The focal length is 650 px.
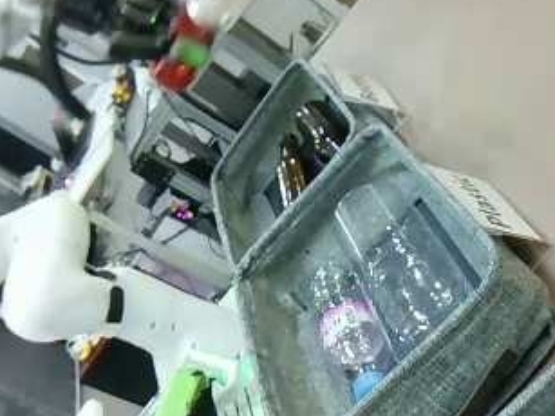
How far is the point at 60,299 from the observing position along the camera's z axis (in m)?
0.93

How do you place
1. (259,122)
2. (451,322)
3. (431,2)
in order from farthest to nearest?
(259,122) → (431,2) → (451,322)

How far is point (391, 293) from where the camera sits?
61.4 cm

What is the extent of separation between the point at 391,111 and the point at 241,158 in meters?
0.29

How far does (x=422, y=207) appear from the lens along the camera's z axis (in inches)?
24.97

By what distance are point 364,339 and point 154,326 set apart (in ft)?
1.77

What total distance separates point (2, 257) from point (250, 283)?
457 mm

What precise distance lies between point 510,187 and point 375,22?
1.520 feet

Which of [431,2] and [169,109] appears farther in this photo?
[169,109]

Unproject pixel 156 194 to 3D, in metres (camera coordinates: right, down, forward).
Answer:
(-0.512, -0.056, 2.743)

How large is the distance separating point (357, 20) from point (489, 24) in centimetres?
32.9

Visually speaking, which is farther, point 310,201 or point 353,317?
point 310,201

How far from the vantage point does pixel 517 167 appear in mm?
564

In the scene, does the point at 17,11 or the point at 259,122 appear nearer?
the point at 17,11

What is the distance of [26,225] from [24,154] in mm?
4501

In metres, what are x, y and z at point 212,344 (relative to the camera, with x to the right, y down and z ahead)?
(-0.108, 0.219, 1.046)

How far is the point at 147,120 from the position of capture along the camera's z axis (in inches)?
95.14

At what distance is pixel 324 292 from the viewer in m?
0.65

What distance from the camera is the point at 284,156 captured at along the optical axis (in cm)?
87.5

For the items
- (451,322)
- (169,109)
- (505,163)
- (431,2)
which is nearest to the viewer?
(451,322)

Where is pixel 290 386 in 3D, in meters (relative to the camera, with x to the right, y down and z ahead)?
(0.009, 0.156, 0.563)

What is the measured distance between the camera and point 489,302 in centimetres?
40.6

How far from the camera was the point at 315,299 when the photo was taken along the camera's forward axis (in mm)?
673
